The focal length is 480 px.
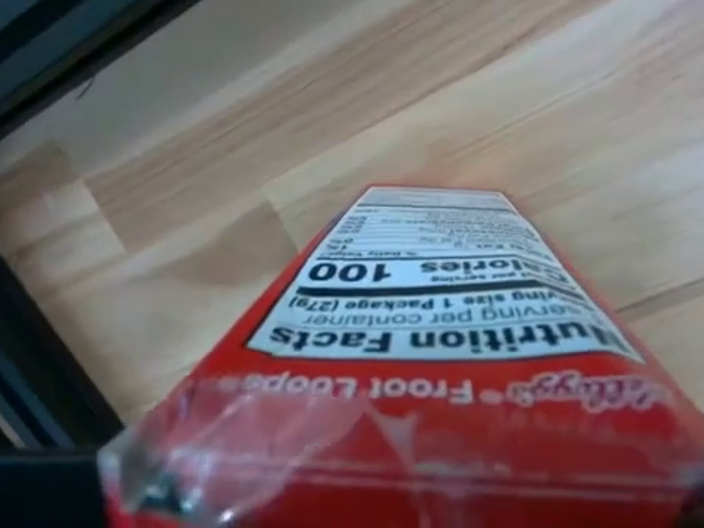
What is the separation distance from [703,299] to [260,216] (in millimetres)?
134

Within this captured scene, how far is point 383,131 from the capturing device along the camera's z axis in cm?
13.4

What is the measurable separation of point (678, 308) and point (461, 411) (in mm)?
125

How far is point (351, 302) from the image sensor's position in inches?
2.53

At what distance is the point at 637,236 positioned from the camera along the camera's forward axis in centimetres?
12.9

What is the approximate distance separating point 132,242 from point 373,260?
111 mm

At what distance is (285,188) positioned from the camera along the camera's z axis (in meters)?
0.14

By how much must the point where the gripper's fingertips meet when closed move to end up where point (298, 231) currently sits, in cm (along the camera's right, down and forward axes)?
(-3.3, -3.0, 3.9)

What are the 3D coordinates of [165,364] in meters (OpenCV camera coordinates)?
(-0.067, 0.036, 0.174)

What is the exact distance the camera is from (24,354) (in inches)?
6.68

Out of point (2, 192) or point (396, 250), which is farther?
point (2, 192)

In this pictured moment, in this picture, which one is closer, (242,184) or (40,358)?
(242,184)

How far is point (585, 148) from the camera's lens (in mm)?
125

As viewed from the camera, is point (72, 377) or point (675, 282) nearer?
point (675, 282)

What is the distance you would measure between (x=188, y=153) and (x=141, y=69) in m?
0.03

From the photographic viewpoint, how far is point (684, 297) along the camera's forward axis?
13.1 centimetres

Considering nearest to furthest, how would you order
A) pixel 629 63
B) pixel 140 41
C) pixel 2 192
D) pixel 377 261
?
pixel 377 261 < pixel 629 63 < pixel 140 41 < pixel 2 192

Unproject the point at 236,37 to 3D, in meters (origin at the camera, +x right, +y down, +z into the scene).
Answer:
(-0.032, -0.063, 0.135)

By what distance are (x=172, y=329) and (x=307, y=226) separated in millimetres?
63

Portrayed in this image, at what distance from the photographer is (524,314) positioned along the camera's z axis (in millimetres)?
61

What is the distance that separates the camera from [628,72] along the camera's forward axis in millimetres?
117

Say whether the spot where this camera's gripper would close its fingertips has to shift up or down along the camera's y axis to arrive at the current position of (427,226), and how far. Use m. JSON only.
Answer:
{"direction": "up", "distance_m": 0.028}

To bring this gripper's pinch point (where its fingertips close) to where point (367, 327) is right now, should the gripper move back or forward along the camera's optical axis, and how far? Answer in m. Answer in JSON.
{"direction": "back", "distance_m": 0.051}

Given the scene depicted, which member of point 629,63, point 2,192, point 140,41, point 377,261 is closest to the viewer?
point 377,261

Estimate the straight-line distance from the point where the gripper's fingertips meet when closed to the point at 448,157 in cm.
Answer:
5.7

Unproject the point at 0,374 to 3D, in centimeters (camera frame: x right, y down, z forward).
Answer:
(-11.9, 3.8, 16.7)
